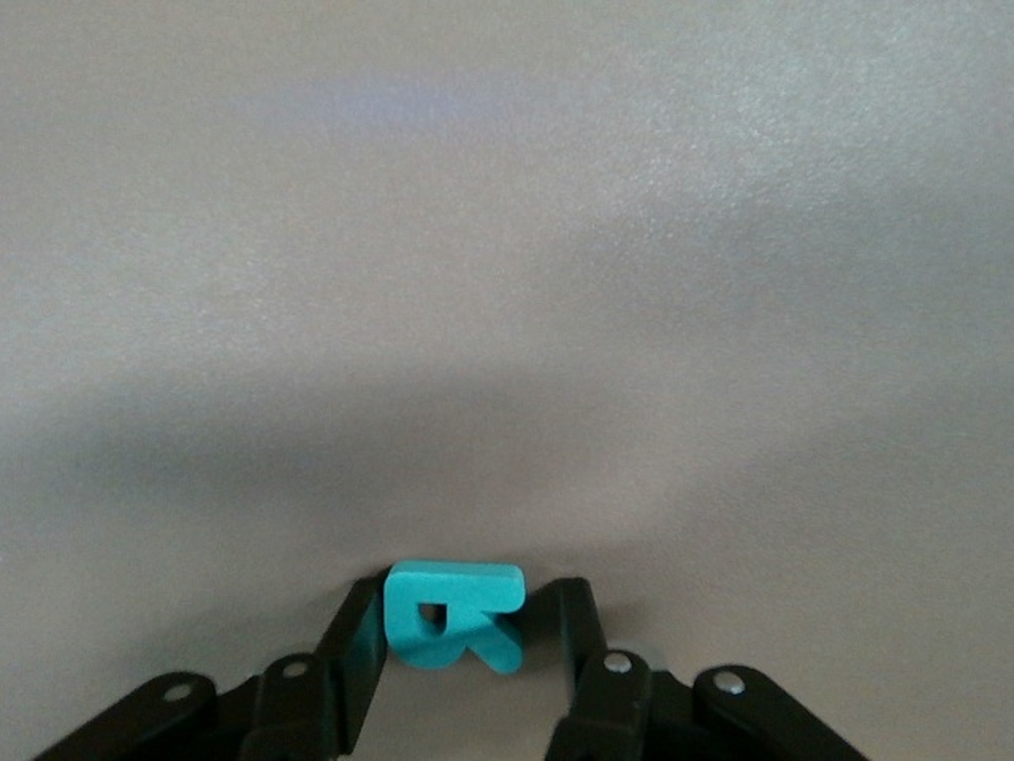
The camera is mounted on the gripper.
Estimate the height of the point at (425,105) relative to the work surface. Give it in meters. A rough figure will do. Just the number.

0.00

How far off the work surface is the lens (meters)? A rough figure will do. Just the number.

0.15

